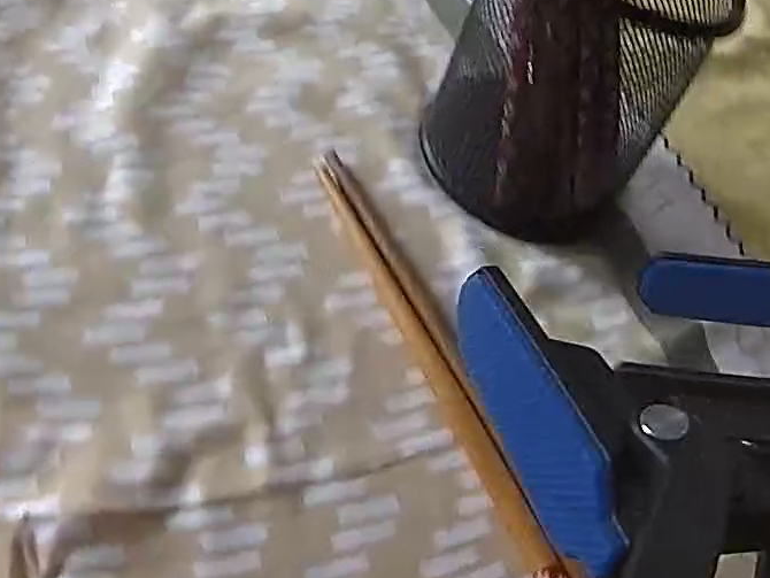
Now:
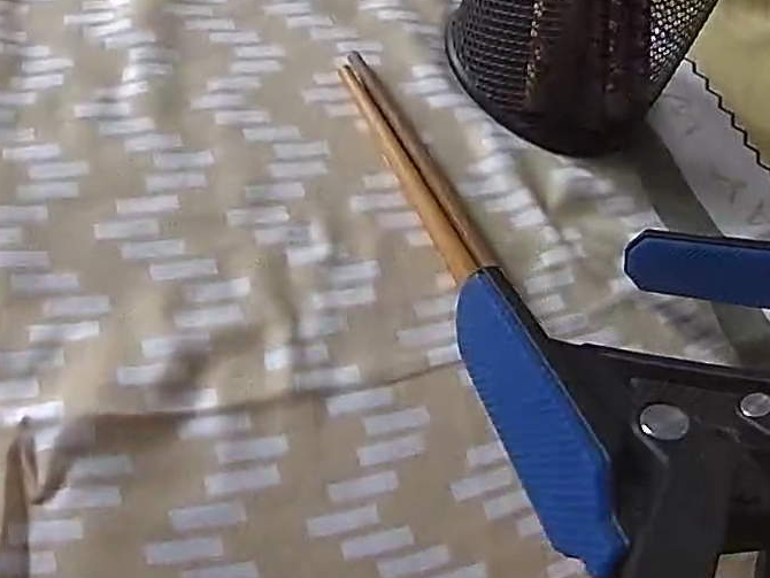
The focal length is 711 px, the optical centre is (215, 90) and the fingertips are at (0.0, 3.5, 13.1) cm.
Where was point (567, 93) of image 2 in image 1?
[536, 194]
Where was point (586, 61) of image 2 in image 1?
[555, 161]
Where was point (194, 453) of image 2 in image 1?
[181, 543]
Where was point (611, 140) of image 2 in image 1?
[580, 230]
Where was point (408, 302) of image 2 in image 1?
[380, 398]
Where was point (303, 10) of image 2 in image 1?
[283, 108]
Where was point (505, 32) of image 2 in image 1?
[478, 125]
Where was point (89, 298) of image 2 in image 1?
[81, 400]
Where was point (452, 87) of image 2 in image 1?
[425, 182]
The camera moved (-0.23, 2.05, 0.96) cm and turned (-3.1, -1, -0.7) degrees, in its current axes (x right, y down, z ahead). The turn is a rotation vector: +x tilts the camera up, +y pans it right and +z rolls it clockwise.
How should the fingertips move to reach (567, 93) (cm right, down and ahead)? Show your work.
Match in image 1: (536, 194)
Lens distortion: too large to triangulate
Estimated depth ≈ 19.8 cm
Right of the camera ≈ 10.7 cm
Down from the camera ≈ 0.1 cm
Offset = (right, down, depth) − fingertips = (10.7, 0.1, 19.8) − (0.0, 3.5, 13.1) = (10.7, -3.4, 6.7) cm
Between the fingers? no
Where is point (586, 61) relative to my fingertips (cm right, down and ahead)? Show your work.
Match in image 1: (555, 161)
Lens distortion: too large to triangulate
Estimated depth ≈ 18.8 cm
Right of the camera ≈ 10.9 cm
Down from the camera ≈ -0.9 cm
Offset = (right, down, depth) − fingertips = (10.9, -0.9, 18.8) − (0.0, 3.5, 13.1) = (10.9, -4.4, 5.7) cm
Between the fingers? no
